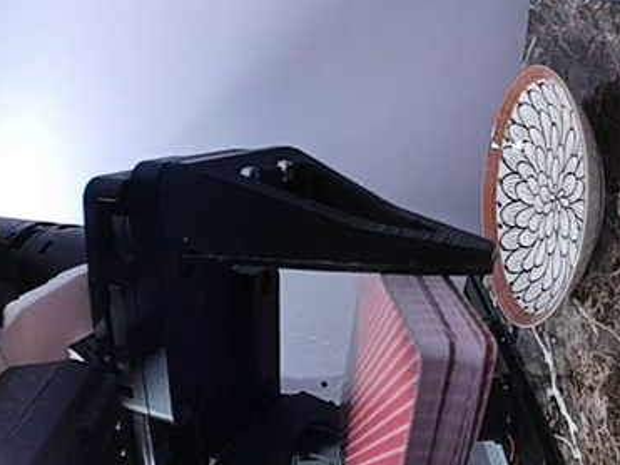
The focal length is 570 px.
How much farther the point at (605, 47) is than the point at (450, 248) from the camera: 9.0 inches.
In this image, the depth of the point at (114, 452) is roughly 4.5 inches.
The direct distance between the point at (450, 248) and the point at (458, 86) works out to 19.4 inches.
